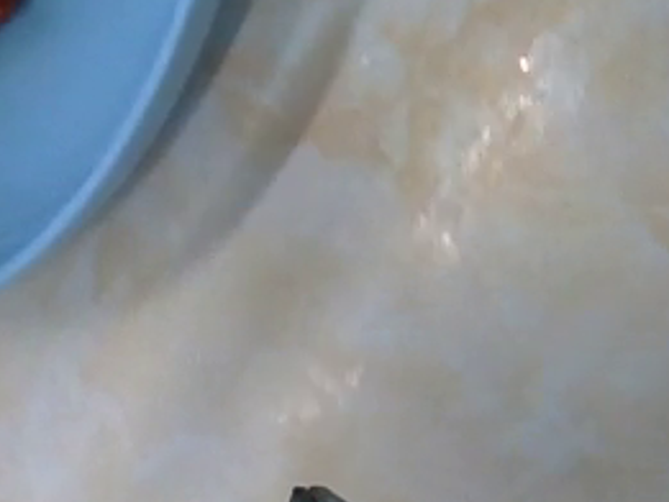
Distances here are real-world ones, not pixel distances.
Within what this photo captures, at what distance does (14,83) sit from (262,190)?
7.5 centimetres

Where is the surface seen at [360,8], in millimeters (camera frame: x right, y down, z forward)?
(3, -45, 216)

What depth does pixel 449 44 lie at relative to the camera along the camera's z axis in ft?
0.675

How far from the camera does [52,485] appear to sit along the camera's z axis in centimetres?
24.9

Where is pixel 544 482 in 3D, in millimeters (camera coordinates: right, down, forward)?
(34, 39, 191)

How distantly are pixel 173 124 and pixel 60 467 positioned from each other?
83mm

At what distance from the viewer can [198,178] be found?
0.233 m

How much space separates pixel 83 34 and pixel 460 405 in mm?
118

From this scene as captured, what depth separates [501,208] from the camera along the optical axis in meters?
0.198

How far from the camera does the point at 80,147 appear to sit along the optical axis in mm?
244

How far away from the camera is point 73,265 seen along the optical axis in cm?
25.0

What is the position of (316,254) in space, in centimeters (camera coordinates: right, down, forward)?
(-0.4, 0.1, 21.6)

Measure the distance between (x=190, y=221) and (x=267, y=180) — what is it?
0.068 feet

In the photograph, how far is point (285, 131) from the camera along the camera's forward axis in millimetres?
222

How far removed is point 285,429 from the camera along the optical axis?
21.7 cm

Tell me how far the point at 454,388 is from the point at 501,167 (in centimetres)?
3.8

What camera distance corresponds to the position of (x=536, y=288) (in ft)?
0.637
